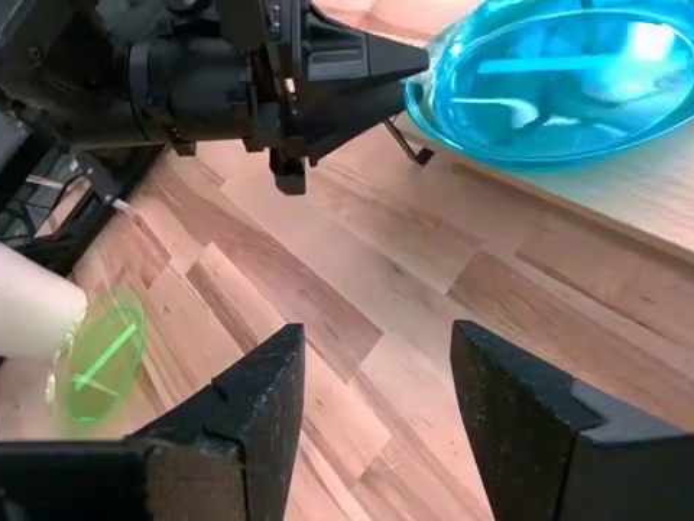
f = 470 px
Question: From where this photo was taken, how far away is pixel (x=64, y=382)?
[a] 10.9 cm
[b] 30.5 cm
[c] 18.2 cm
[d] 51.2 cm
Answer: [d] 51.2 cm

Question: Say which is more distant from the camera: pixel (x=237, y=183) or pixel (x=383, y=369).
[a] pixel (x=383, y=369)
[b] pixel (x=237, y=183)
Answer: [b] pixel (x=237, y=183)

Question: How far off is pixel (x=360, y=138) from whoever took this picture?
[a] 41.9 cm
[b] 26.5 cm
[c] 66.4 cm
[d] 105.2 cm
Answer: [a] 41.9 cm

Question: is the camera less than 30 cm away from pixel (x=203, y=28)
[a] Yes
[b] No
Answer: [a] Yes

